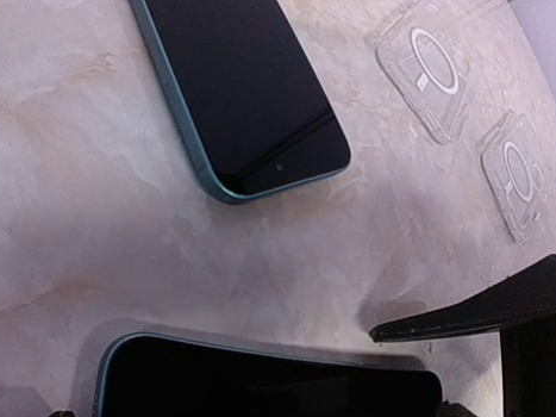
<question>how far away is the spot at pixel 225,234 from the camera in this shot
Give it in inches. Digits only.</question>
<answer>5.4</answer>
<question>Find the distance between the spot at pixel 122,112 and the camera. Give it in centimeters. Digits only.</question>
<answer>12.8</answer>
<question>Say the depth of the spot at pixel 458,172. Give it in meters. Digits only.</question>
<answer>0.253</answer>
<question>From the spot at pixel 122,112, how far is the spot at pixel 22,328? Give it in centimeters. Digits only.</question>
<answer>7.4</answer>
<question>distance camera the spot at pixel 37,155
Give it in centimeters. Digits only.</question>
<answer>10.7</answer>
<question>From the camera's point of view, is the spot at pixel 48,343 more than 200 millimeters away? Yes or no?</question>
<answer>No</answer>
